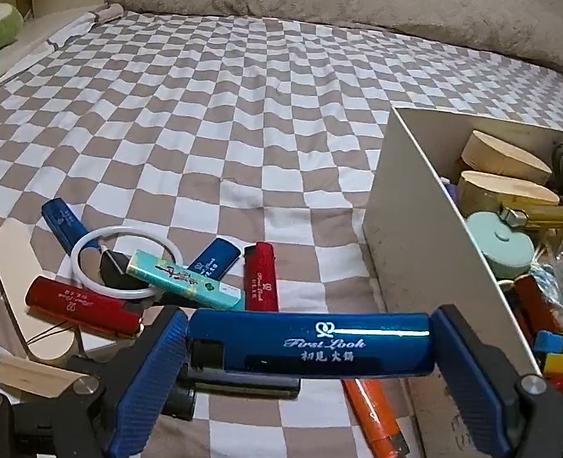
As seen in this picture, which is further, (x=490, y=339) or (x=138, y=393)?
(x=490, y=339)

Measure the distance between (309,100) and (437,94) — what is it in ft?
0.78

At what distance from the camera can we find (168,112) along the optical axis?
0.42 m

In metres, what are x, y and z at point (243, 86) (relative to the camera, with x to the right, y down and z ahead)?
(-0.058, -0.207, 0.506)

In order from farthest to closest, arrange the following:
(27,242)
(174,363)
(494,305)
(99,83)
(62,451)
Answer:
(99,83) > (27,242) > (494,305) > (174,363) > (62,451)

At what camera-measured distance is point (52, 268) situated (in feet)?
0.77

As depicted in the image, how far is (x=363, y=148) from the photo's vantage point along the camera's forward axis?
1.355 feet

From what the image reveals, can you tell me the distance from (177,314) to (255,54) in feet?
1.98

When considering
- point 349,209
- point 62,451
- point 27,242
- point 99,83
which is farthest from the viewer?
point 99,83

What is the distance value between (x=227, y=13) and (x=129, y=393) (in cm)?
91.9

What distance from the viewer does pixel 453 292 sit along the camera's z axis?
0.532 feet

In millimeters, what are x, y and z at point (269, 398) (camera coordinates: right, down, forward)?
(-8, 98, 198)

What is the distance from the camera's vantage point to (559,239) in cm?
19.2

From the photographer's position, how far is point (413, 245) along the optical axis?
0.21 m

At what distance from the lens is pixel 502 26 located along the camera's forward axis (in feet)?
2.55

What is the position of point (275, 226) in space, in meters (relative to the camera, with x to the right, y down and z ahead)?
(-0.005, -0.002, 0.307)

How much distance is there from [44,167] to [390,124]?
32.6 centimetres

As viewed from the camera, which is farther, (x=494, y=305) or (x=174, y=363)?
(x=494, y=305)

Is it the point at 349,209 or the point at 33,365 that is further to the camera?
the point at 349,209

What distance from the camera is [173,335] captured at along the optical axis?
0.10 m

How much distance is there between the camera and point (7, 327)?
0.19m

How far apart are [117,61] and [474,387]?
63.7 centimetres

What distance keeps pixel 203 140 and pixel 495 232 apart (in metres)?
0.31
